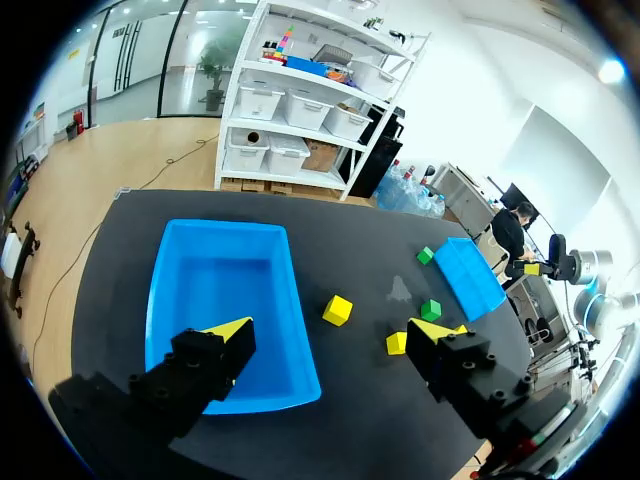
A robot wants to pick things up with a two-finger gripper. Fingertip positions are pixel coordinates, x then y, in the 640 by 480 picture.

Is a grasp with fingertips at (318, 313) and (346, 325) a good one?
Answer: Yes

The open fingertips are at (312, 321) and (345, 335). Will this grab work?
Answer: No

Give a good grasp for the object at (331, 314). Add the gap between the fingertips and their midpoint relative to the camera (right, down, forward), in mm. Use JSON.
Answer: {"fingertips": [[319, 305], [350, 320]], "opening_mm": 53, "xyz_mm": [8, 104, 307]}

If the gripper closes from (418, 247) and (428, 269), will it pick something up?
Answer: Yes

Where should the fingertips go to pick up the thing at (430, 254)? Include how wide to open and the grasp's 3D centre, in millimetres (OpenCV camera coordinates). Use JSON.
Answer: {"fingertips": [[416, 250], [430, 265]], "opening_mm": 52, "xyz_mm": [242, 34, 506]}

